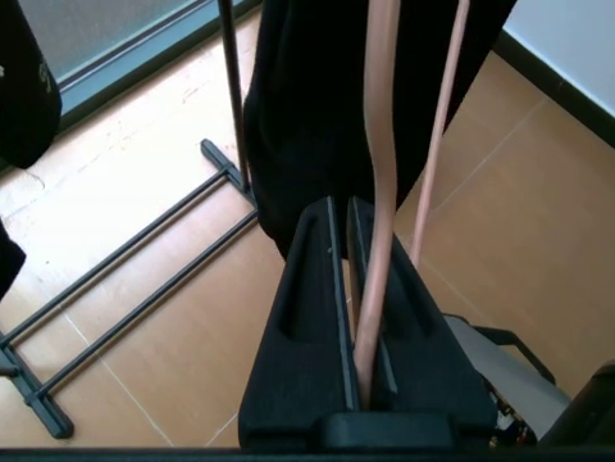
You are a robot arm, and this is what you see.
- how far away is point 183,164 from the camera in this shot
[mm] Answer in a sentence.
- From the lens, point 183,164 is about 1269 millimeters away.
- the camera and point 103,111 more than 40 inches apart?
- yes
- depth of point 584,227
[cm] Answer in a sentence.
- The camera sees point 584,227 at a depth of 130.9 centimeters.
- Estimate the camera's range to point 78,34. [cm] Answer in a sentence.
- From the lens, point 78,34 is about 123.4 centimeters away.
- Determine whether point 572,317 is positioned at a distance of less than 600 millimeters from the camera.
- no
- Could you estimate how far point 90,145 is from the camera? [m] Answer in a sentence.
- Point 90,145 lies at roughly 1.268 meters from the camera.
